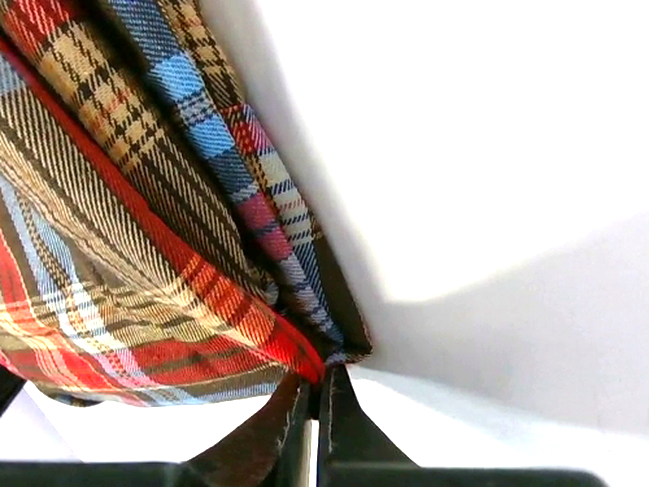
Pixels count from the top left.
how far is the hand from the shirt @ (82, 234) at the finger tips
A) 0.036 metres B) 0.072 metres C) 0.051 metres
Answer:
B
